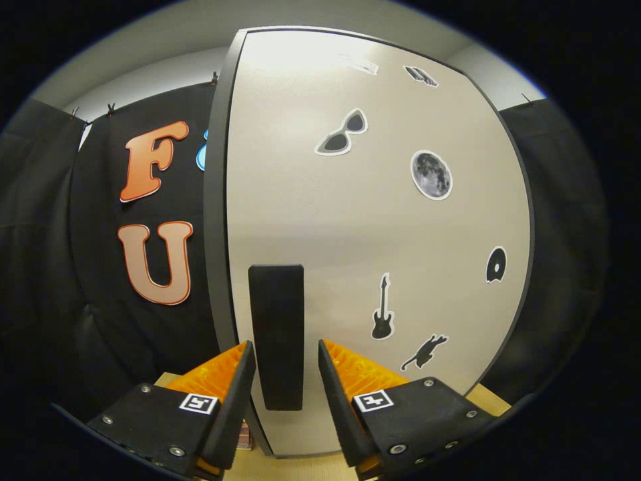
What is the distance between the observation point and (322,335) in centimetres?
15.3

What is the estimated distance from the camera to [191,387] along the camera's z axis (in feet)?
0.204

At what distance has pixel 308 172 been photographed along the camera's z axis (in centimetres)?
14.4

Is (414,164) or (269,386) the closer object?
(269,386)

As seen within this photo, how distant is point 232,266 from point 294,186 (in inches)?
3.02

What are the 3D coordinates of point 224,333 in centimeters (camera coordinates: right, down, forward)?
(-7.2, 8.3, 14.1)

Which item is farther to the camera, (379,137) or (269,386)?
(379,137)

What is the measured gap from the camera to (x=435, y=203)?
165mm

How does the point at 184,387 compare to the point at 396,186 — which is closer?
the point at 184,387

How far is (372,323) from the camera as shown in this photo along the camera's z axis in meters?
0.160

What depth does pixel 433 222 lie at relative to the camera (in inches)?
6.50

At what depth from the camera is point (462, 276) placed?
17.7 cm

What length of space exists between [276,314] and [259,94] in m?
0.191

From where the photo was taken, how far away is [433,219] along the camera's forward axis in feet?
0.541

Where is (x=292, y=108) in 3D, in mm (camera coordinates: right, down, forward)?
(-17, -119, 139)

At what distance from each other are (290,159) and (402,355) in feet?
0.720

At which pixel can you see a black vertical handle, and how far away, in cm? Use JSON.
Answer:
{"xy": [276, 314], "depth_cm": 12.1}

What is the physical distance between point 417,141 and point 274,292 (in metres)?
0.182
